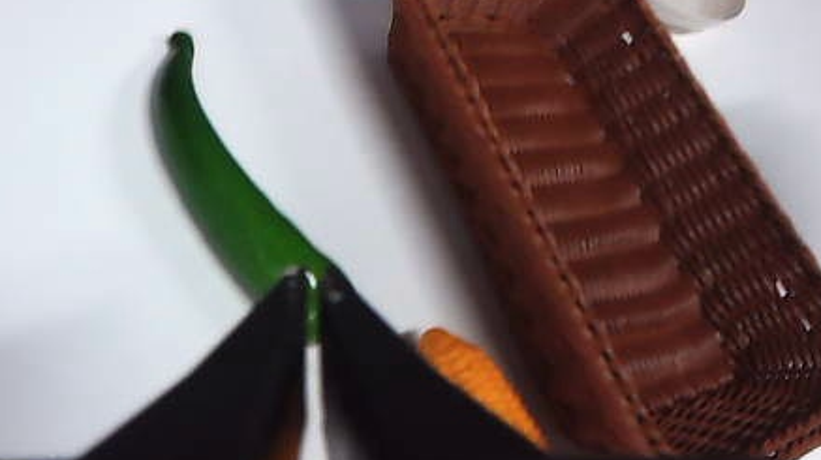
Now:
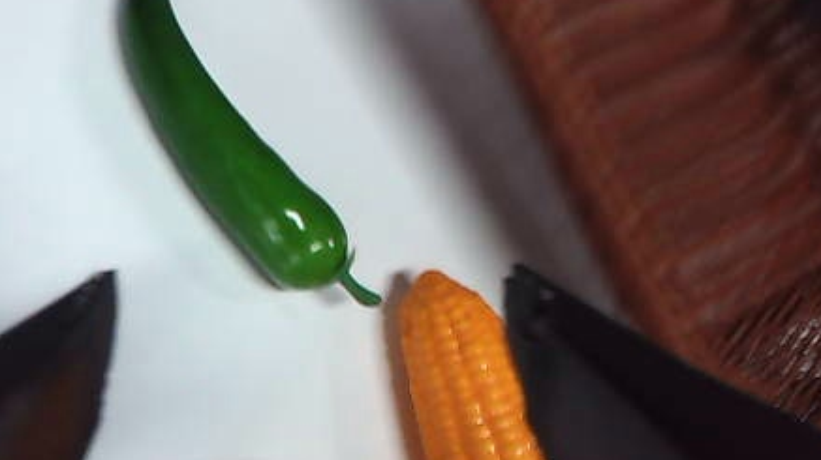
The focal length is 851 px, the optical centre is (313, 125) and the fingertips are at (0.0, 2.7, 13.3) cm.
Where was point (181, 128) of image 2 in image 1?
[207, 201]
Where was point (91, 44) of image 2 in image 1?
[126, 127]
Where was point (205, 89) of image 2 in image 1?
[228, 168]
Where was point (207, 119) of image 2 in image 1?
[231, 194]
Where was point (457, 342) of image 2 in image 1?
[460, 388]
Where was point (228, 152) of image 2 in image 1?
[250, 224]
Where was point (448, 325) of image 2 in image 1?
[451, 375]
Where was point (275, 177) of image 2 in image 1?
[292, 244]
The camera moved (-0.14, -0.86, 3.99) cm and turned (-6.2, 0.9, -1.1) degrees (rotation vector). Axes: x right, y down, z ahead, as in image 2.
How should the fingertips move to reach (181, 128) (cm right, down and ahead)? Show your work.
Same point in image 1: (207, 201)
Lens distortion: small
With the camera's turn undone = (207, 201) rotated by (6.2, -0.9, 1.1) degrees = (193, 107)
Shift in y = 107 - 128 = -21 px
Pixels from centre = 107 - 125 = -18 px
Depth = (focal length * move down - pixels from centre * move ahead) / shift = (851 * (-0.86) - (-18) * 3.99) / (-21) = (-731.86 - (-71.82)) / (-21) = -660.04 / (-21) = 31.4 cm
Right of the camera = (x - centre x) * depth / focal length = (181 - 313) * 31.4 / 851 = -4.9 cm
Down from the camera = (y - centre y) * depth / focal length = (128 - 125) * 31.4 / 851 = 0.1 cm
From the fingertips = (right, down, depth) - fingertips = (-4.9, 0.1, 31.4) - (0.0, 2.7, 13.3) = (-4.9, -2.6, 18.1) cm
If I closed now, would that point be between the fingertips? no
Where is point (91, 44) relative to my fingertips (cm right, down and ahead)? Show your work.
Same point in image 1: (126, 127)
Lens distortion: small
With the camera's turn undone = (126, 127) rotated by (6.2, -0.9, 1.1) degrees = (112, 31)
Shift in x = 112 - 91 = 21 px
Pixels from centre = 112 - 313 = -201 px
Depth = (focal length * move right - pixels from centre * move ahead) / shift = (851 * (-0.14) - (-201) * 3.99) / 21 = (-119.14 - (-801.99)) / 21 = 682.85 / 21 = 32.5 cm
Right of the camera = (x - centre x) * depth / focal length = (91 - 313) * 32.5 / 851 = -8.5 cm
Down from the camera = (y - centre y) * depth / focal length = (44 - 125) * 32.5 / 851 = -3.1 cm
From the fingertips = (right, down, depth) - fingertips = (-8.5, -3.1, 32.5) - (0.0, 2.7, 13.3) = (-8.5, -5.8, 19.2) cm
If I closed now, would that point be between the fingertips? no
